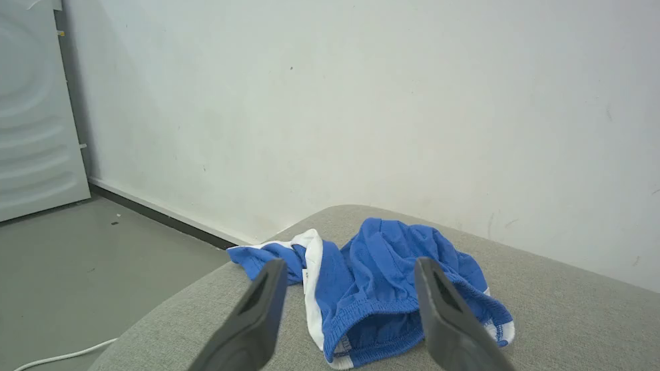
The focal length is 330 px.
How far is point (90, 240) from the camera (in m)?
1.111
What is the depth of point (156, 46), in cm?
94.8
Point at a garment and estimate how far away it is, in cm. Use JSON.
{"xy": [378, 288], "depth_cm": 28.7}
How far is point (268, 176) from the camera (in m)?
0.933
